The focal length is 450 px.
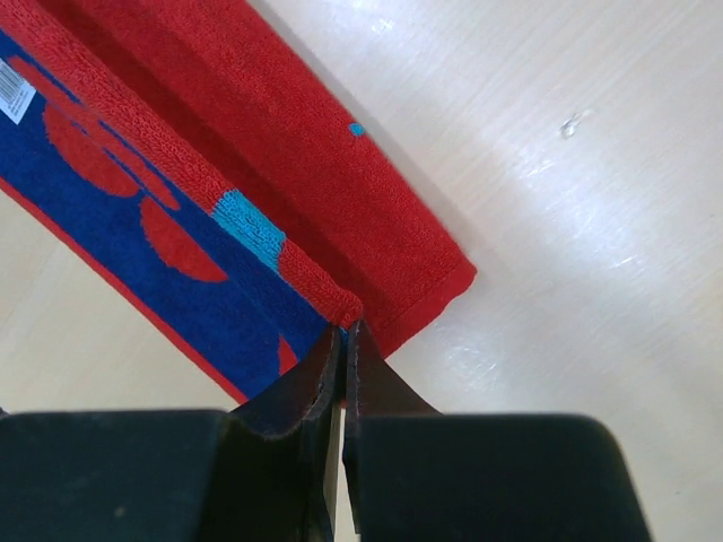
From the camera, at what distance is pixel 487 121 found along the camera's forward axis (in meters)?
0.180

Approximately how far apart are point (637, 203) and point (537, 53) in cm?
7.2

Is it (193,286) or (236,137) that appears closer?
(236,137)

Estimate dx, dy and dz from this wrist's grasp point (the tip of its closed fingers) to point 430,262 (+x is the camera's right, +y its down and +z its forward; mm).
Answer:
(34, -23, 42)

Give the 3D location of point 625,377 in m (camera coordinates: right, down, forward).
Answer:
(0.119, 0.049, 0.202)

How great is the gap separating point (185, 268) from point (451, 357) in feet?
0.439

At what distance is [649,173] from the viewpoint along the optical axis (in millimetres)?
175

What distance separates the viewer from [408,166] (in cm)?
19.0

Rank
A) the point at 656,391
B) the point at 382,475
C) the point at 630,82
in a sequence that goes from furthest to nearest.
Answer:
the point at 656,391, the point at 630,82, the point at 382,475

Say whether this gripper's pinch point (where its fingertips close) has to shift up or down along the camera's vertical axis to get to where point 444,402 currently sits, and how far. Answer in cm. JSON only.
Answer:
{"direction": "down", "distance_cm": 4.5}

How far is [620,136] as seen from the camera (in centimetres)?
17.3

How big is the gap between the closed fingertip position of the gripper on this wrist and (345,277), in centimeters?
4.8

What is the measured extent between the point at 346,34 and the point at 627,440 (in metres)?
0.223

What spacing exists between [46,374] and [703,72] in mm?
349

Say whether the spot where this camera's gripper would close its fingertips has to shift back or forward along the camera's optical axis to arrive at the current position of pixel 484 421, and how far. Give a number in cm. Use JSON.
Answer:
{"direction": "back", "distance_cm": 11.5}

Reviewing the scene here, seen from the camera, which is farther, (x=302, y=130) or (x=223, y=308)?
(x=223, y=308)

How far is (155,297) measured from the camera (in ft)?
0.735

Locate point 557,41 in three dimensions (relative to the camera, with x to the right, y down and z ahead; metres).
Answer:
(0.073, -0.087, 0.168)

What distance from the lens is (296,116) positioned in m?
0.182

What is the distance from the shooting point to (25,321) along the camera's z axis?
24.8 centimetres

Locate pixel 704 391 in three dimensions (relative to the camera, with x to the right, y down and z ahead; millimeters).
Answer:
(152, 54, 197)

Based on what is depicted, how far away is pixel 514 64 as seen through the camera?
0.565 ft

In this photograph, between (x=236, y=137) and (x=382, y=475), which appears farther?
(x=236, y=137)

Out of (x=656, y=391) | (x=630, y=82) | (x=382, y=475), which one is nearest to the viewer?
(x=382, y=475)

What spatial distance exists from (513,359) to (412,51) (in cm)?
14.1

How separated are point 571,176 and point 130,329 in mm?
227

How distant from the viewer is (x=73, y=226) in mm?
221
